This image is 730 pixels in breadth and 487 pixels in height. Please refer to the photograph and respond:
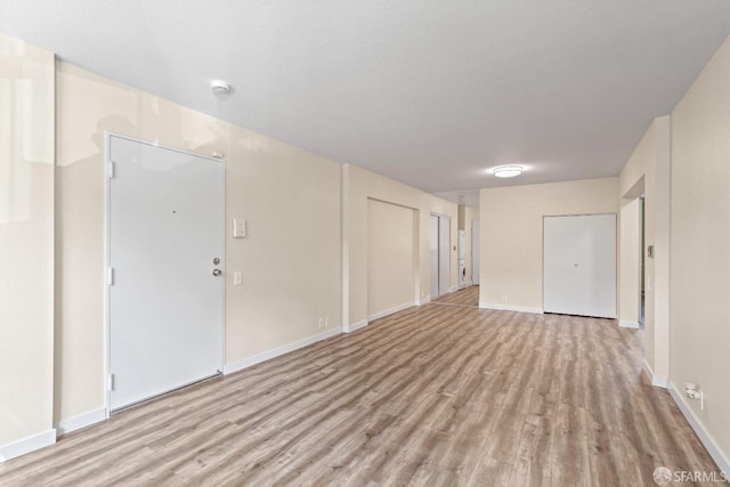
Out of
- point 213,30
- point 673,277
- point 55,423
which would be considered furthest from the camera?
point 673,277

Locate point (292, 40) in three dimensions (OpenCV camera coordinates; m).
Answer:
(-0.44, -1.25, 2.05)

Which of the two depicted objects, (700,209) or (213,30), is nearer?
(213,30)

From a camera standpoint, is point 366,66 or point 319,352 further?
point 319,352

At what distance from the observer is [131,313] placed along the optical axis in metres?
2.73

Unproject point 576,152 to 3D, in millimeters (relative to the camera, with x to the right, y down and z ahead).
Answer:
(2781, -1199, 4398)

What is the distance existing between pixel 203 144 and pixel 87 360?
81.1 inches

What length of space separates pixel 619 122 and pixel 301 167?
140 inches

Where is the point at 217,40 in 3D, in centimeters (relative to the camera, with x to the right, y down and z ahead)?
(-91, -124, 205)

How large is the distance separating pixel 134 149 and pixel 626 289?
709 centimetres

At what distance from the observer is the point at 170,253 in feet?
9.84

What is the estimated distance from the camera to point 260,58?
225 centimetres

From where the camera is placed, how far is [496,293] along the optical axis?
7074 mm

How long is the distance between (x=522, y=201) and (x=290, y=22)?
20.1 feet

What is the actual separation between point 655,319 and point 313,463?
340 centimetres

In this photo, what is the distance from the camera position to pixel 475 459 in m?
2.12

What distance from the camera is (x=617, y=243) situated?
598 centimetres

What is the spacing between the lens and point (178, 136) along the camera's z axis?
3064 mm

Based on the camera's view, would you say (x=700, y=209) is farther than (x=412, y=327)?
No

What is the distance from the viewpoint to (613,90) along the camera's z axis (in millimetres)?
2689

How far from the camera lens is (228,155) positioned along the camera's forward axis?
3.50m

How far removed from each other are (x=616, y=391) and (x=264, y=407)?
3.19m

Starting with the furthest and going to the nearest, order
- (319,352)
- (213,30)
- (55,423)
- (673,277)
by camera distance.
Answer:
(319,352) → (673,277) → (55,423) → (213,30)
